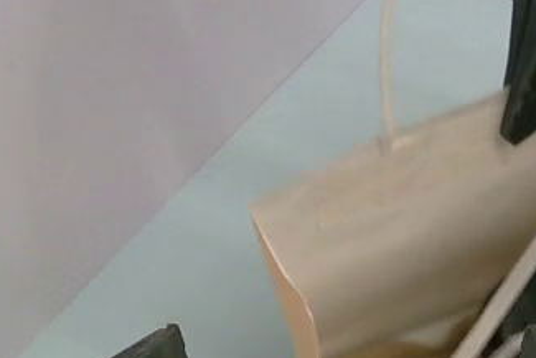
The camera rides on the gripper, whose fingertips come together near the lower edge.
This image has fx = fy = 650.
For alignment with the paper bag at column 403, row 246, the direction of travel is right.
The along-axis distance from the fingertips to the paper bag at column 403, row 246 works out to 168 mm.
